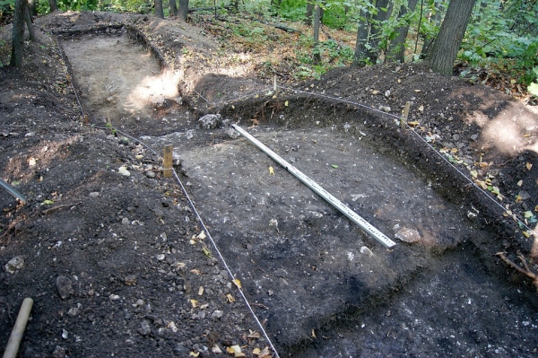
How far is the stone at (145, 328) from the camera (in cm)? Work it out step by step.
Opposite edges: (144, 319), (144, 335)
Physical size: about 11.8 cm
Size in pixels = 335 - 319 = 16 px
Focal length: about 370 px
Distance = focal length * physical size / size in pixels = 370 * 11.8 / 16 = 272.9 cm
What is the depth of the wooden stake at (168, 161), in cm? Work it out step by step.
Opposite edges: (168, 144), (167, 177)
Physical size: about 38.5 cm
Size in pixels = sqrt((168 - 167)^2 + (177 - 144)^2) = 33 px
Distance = focal length * physical size / size in pixels = 370 * 38.5 / 33 = 431.7 cm
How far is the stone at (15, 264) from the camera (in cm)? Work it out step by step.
Opposite edges: (5, 271), (24, 257)
Physical size: about 18.6 cm
Size in pixels = sqrt((24 - 5)^2 + (271 - 257)^2) = 24 px
Distance = focal length * physical size / size in pixels = 370 * 18.6 / 24 = 286.8 cm
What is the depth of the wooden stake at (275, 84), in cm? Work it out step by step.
Opposite edges: (274, 75), (276, 96)
Physical size: about 39.4 cm
Size in pixels = sqrt((276 - 274)^2 + (96 - 75)^2) = 21 px
Distance = focal length * physical size / size in pixels = 370 * 39.4 / 21 = 694.2 cm
